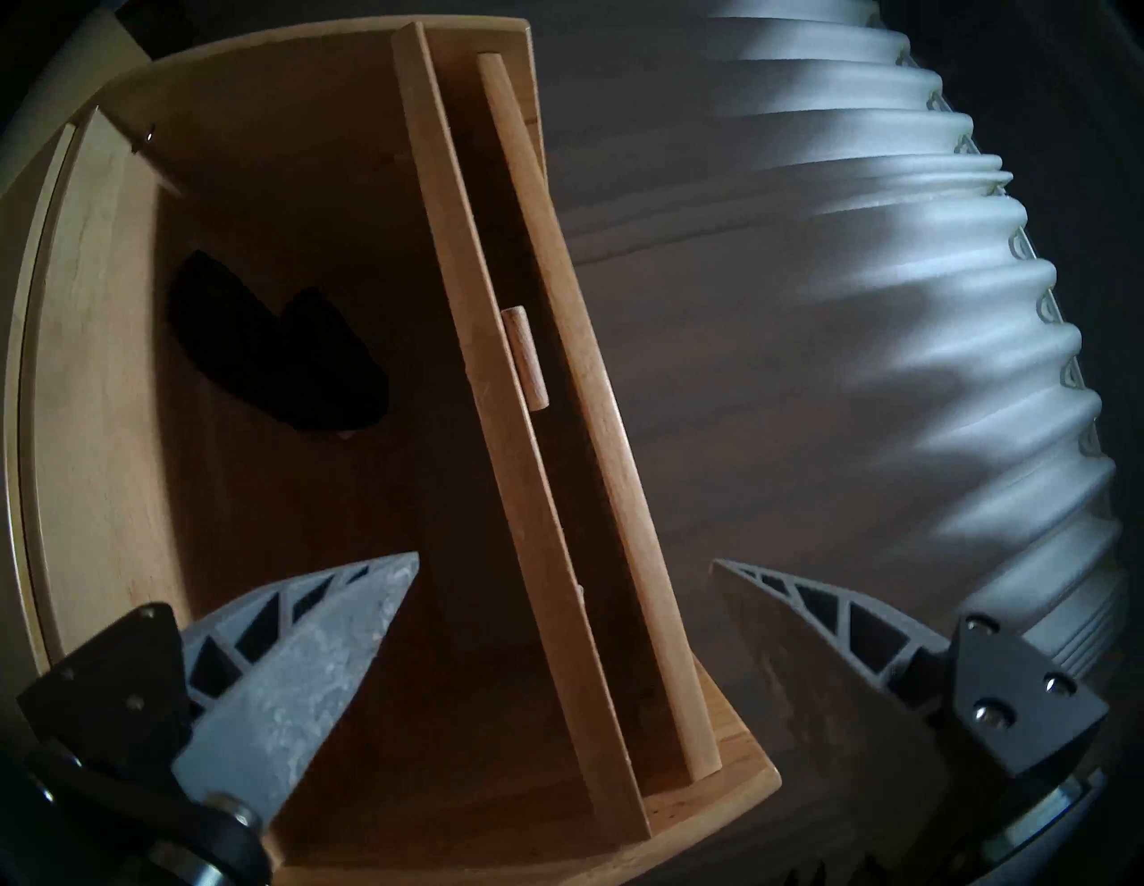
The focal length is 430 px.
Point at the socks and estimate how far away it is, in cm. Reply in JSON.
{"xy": [279, 353], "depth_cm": 25.2}
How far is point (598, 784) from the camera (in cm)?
13.8
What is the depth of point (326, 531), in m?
0.29
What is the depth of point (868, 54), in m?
1.22
